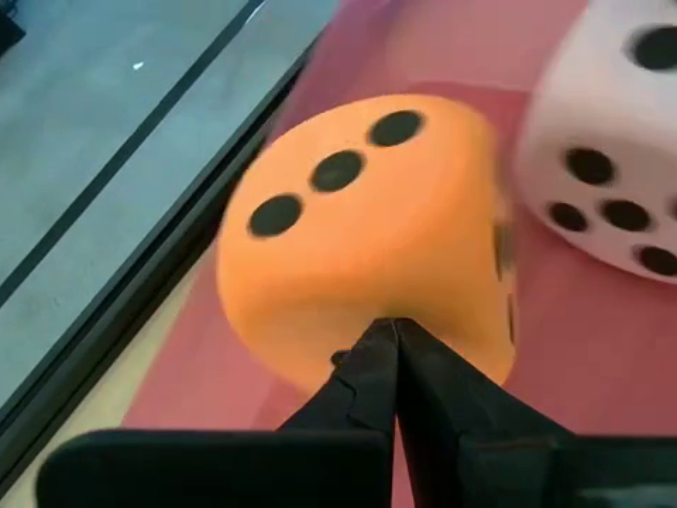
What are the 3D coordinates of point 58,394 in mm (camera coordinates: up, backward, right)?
(-71, -229, -141)

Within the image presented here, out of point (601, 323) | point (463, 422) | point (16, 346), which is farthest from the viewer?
point (16, 346)

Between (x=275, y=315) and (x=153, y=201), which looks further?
(x=153, y=201)

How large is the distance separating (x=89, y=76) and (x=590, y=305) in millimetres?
2084

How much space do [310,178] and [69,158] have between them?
71.40 inches

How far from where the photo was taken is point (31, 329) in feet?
4.47

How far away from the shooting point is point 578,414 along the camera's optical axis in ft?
0.58

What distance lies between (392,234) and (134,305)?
194 mm

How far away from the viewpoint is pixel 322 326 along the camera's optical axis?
0.368ft

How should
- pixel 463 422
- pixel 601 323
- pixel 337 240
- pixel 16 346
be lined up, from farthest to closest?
pixel 16 346 > pixel 601 323 > pixel 337 240 > pixel 463 422

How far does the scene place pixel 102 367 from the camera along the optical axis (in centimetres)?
24.2

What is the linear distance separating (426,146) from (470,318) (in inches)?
1.74

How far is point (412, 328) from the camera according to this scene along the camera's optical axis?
0.10 meters

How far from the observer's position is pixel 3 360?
52.81 inches

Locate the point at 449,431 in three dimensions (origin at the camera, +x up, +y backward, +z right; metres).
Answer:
(-0.024, -0.062, 0.015)

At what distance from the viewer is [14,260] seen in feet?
4.93

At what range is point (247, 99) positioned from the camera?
148.6cm

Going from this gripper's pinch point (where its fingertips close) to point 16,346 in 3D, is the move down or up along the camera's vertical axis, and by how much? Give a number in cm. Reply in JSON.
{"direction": "down", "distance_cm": 25.4}

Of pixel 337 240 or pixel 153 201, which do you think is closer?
pixel 337 240

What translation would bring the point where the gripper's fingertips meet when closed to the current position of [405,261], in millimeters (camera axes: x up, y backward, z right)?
(18, 7, 3)

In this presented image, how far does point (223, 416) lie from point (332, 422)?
0.551 feet

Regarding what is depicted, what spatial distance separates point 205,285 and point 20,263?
5.141 feet

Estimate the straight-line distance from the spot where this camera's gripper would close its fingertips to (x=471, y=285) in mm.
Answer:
24

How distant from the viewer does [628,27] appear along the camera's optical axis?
0.438ft

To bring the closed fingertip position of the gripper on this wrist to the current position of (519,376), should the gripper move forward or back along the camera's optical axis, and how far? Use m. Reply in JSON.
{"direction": "forward", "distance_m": 0.081}

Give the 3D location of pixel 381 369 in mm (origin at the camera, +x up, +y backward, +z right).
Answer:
(-19, -77, 7)
